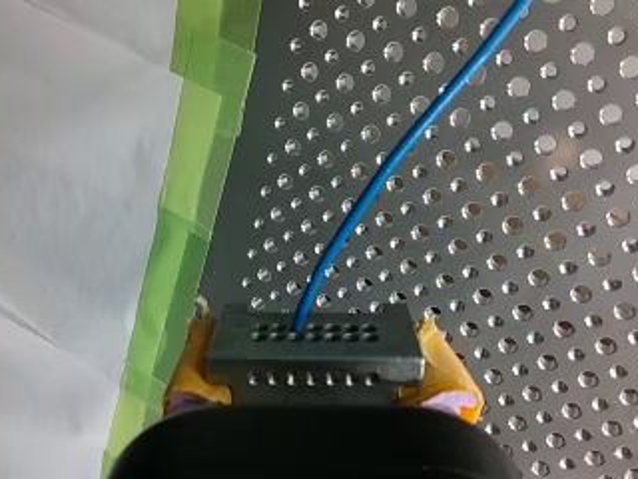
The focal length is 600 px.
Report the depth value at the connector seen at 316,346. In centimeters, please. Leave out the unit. 11.8
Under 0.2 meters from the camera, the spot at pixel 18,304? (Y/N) N.
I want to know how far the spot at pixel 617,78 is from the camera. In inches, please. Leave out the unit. 10.1
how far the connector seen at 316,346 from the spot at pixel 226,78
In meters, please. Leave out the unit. 0.242
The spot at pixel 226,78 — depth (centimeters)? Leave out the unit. 32.9
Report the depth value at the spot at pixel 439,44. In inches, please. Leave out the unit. 11.0
